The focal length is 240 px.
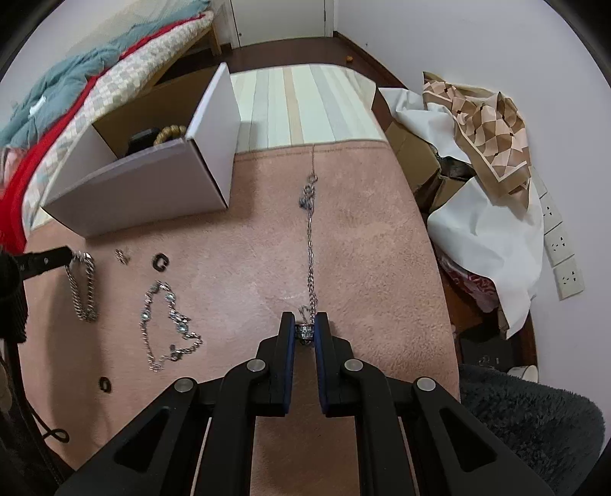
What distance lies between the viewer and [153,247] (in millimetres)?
160

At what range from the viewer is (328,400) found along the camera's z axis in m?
0.06

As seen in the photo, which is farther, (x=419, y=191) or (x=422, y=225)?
(x=419, y=191)

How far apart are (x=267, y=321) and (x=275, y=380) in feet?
0.23

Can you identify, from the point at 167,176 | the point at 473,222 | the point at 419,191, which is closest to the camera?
the point at 167,176

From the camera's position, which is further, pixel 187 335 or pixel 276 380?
pixel 187 335

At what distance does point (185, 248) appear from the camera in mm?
158

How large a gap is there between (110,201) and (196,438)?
17.3cm

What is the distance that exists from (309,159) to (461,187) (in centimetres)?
51.5

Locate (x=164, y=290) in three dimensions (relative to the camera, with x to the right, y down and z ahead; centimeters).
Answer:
(-10.0, 2.2, 14.7)

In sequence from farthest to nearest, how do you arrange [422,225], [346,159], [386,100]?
[386,100]
[346,159]
[422,225]

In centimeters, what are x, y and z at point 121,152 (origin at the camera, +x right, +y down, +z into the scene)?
(-22.7, -13.3, 20.4)

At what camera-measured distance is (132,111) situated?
0.530 feet

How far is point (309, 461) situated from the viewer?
0.336 feet

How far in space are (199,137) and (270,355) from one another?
0.394ft

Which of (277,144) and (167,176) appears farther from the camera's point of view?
(277,144)

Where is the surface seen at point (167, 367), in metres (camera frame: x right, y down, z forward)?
(-0.092, 0.073, 0.126)

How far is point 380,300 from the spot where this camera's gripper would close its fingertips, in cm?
4.9

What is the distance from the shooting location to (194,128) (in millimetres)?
106

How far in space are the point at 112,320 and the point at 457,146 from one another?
0.80m

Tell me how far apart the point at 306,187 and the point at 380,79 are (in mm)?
1397

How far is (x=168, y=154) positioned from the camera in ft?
0.36

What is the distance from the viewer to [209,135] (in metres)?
0.13

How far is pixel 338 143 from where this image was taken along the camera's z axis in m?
0.19

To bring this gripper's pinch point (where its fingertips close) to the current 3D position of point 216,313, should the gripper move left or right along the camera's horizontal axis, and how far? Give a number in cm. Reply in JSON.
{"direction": "left", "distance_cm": 5.7}

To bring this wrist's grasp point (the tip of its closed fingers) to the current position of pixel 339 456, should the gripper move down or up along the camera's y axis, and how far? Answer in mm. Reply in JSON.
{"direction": "down", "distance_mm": 81}

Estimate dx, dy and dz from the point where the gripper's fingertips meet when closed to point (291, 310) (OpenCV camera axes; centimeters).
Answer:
(-0.9, -0.6, 1.0)
